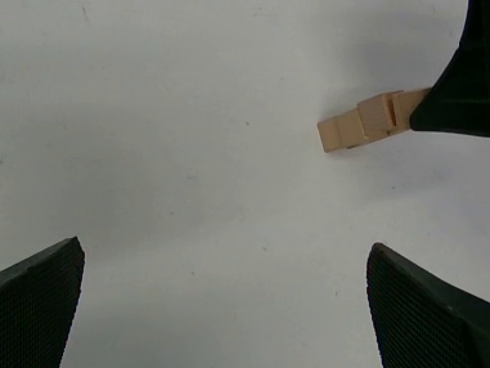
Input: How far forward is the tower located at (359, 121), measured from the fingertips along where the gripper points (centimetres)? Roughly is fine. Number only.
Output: 25
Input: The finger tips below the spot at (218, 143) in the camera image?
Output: yes
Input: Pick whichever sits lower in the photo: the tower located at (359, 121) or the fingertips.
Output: the fingertips
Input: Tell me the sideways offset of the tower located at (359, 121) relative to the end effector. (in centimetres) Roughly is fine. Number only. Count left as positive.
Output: -11
